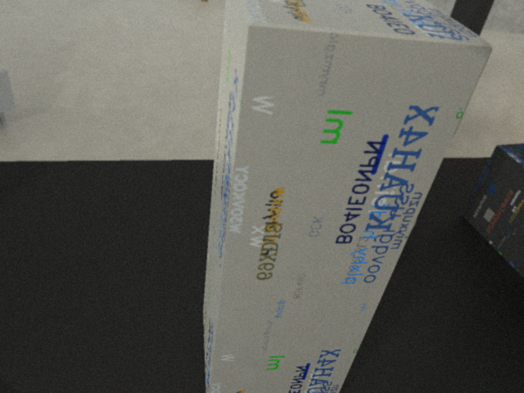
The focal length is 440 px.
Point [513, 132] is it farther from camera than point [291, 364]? Yes.
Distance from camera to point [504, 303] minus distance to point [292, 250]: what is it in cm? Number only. 16.2
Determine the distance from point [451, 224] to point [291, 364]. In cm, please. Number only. 24.1
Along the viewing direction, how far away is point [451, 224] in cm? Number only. 38.3
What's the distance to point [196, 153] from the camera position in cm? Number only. 159.2
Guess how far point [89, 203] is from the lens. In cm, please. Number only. 34.6
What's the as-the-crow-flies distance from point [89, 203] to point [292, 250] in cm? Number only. 24.0
